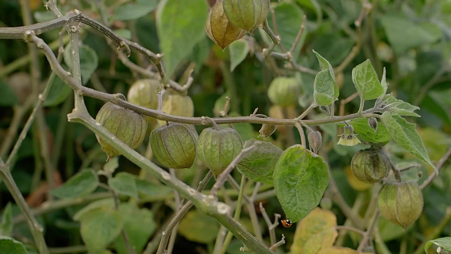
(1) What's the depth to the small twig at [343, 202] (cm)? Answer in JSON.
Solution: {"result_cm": 71.2}
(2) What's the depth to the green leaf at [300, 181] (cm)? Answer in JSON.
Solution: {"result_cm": 47.1}
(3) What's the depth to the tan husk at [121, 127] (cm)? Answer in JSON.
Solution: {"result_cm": 46.8}
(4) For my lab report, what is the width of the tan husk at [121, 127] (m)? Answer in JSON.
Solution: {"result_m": 0.032}
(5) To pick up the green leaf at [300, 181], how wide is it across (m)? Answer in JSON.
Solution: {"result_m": 0.033}
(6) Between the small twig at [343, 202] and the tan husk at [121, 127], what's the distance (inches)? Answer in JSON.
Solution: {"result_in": 12.0}
